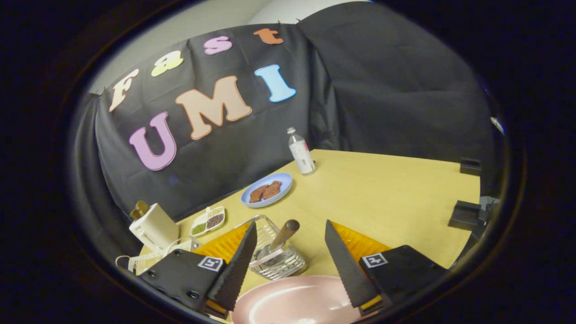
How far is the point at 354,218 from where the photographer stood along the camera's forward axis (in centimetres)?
25.5

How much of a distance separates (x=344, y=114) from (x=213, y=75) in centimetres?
92.7

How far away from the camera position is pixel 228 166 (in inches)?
31.55

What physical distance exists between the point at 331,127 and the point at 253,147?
534mm

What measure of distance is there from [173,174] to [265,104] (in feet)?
2.375

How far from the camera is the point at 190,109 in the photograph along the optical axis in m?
0.664

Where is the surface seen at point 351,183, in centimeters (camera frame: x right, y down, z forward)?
(17.4, 6.7, 38.0)

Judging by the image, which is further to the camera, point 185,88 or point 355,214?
point 185,88

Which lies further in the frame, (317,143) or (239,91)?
(317,143)

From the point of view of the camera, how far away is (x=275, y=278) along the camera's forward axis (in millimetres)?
155

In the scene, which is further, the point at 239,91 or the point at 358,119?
the point at 358,119

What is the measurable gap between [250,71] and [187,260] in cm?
102.9

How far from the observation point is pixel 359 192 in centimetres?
32.7

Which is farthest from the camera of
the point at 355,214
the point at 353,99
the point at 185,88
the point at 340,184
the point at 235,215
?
the point at 353,99

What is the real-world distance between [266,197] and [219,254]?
40.9cm

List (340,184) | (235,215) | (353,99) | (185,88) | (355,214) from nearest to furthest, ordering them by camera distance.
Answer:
(355,214) → (340,184) → (235,215) → (185,88) → (353,99)

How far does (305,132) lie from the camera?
0.908 metres

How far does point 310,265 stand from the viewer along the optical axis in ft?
0.622

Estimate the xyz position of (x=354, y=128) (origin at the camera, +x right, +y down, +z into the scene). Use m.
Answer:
(0.462, -0.274, 0.952)

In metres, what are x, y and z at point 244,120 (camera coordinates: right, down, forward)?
(-0.249, -0.272, 0.802)

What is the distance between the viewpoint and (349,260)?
69 mm

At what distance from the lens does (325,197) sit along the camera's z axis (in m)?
0.379

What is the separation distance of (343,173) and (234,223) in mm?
392
